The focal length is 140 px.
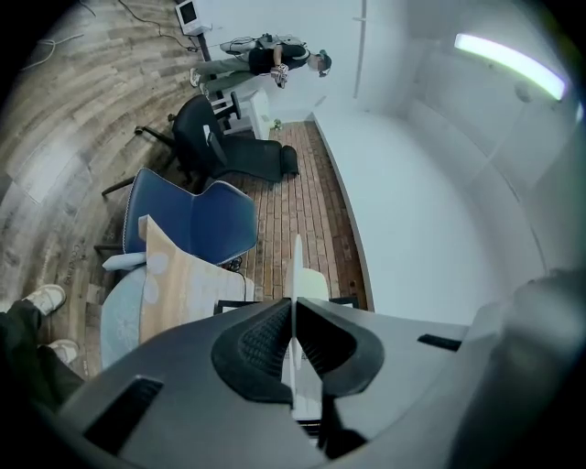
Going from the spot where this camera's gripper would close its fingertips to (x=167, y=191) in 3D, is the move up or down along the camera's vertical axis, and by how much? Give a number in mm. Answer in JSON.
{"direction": "up", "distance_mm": 257}

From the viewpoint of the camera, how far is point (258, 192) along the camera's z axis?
1.159m

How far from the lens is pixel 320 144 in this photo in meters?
1.467

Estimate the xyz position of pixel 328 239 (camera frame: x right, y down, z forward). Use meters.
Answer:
(0.249, 0.054, 0.922)

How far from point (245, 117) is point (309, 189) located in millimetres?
1640

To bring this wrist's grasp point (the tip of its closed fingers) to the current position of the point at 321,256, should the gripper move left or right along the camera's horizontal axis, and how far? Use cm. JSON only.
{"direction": "right", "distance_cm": 18.7}

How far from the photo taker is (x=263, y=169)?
103.4 cm

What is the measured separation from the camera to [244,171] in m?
0.965

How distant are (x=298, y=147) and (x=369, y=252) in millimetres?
1357

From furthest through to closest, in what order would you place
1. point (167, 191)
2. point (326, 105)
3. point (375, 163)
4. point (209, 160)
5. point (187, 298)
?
1. point (326, 105)
2. point (375, 163)
3. point (209, 160)
4. point (167, 191)
5. point (187, 298)

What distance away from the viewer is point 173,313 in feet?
0.796

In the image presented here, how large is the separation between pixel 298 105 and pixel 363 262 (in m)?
2.244

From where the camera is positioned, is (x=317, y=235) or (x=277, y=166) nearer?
(x=317, y=235)

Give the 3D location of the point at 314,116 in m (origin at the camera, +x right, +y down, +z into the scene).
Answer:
(0.319, -1.610, 1.593)

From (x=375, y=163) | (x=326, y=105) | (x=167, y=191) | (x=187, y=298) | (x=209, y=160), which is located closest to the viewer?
(x=187, y=298)

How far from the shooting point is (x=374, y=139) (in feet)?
4.062

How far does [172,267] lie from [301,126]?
87.25 inches

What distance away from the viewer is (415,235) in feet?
2.393

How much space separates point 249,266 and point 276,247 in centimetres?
21.8

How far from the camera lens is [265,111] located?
129.1 centimetres

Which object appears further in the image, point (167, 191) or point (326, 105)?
point (326, 105)

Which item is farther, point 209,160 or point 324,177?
point 324,177

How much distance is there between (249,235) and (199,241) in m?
0.282

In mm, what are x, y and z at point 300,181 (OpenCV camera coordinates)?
(81, -443, 1185)

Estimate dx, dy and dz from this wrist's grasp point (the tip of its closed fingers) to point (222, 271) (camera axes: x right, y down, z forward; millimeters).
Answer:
(-279, 105, 391)

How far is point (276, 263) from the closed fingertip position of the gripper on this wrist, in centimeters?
78.0

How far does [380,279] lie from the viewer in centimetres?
64.6
